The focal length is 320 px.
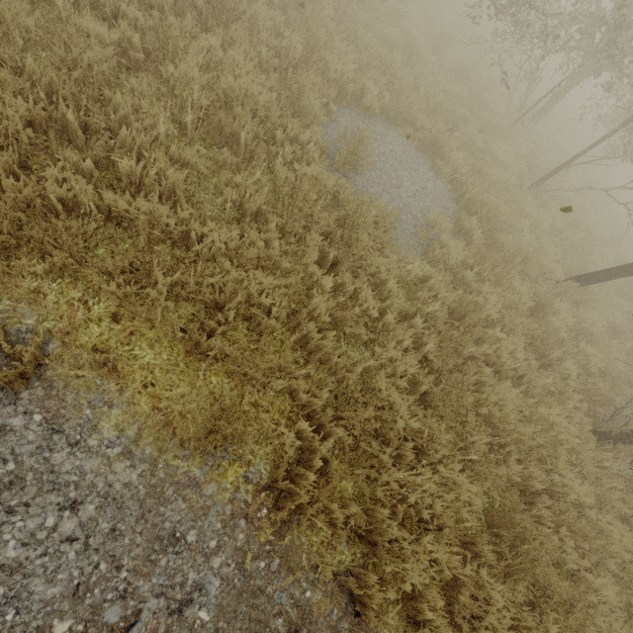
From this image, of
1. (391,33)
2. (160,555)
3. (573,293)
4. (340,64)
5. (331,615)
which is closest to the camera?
(160,555)

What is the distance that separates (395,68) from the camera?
7.17 meters

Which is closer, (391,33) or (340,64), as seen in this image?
(340,64)

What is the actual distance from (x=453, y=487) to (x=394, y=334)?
66.7 inches

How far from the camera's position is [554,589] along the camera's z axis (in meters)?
3.30

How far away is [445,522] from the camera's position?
123 inches

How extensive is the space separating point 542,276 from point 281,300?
6659 mm

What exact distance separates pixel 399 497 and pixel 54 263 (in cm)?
362

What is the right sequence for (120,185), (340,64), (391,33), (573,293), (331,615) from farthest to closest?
(391,33)
(573,293)
(340,64)
(120,185)
(331,615)

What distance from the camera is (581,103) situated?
2398 cm

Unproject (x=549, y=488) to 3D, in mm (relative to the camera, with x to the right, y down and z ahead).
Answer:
(3191, 2351, 4336)

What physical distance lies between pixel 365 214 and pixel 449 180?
4.50m

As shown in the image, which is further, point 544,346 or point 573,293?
point 573,293

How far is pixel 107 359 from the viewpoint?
244 cm

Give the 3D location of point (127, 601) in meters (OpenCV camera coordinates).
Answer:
(-1.22, 1.83, 2.04)

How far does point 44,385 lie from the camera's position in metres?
2.26

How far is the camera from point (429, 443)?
3.47m

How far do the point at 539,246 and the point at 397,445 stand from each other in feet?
22.0

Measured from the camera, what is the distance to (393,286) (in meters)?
4.25

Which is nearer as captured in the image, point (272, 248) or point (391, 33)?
point (272, 248)

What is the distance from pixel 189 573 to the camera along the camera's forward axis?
7.37ft

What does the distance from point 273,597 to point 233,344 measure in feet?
6.75

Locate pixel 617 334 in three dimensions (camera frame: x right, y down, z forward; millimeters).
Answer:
(7393, 449, 7770)
